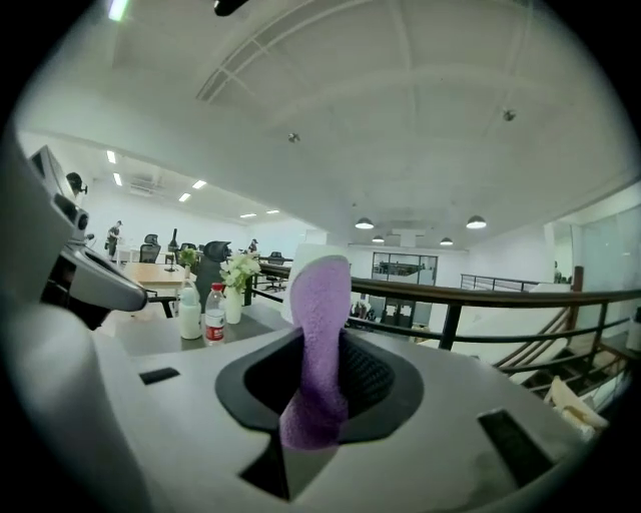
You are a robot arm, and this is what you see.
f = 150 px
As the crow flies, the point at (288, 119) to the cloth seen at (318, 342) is 10.9 feet.
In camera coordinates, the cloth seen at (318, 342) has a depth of 0.3 feet.
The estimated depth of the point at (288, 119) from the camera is 7.2 feet.
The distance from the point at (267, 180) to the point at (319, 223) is 7.6 feet.
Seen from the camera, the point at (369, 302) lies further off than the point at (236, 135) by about 17.5 feet.
